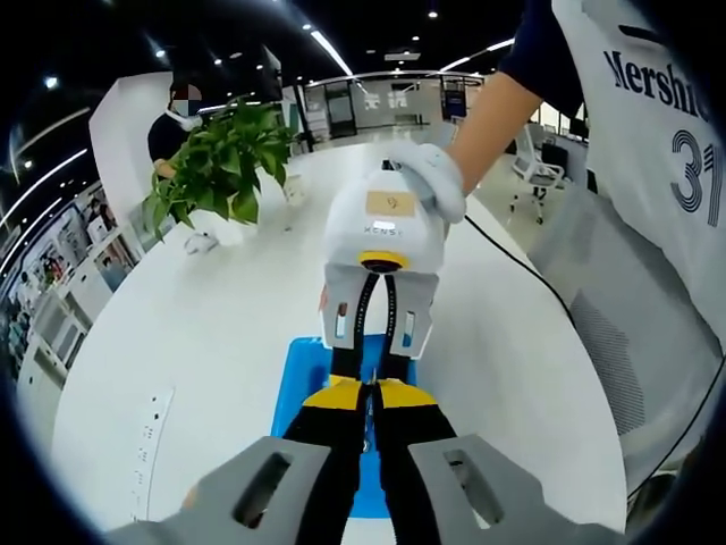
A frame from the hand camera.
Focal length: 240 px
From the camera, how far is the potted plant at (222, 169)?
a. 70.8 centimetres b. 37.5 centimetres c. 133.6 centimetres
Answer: b. 37.5 centimetres
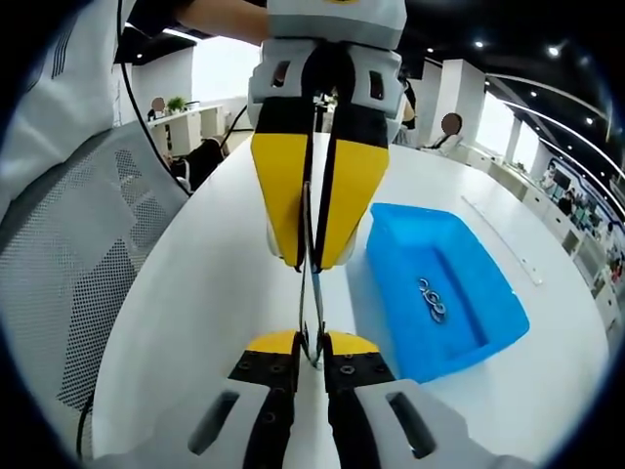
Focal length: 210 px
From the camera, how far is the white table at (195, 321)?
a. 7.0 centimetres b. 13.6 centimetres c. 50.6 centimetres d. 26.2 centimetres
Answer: b. 13.6 centimetres
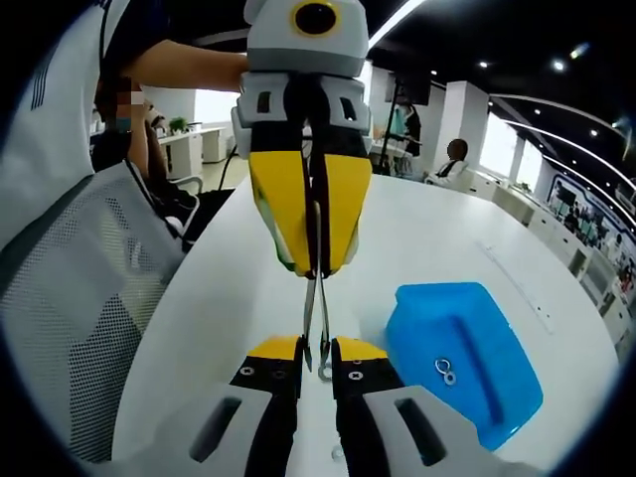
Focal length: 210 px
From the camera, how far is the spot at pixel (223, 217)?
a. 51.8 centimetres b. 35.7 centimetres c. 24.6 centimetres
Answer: b. 35.7 centimetres
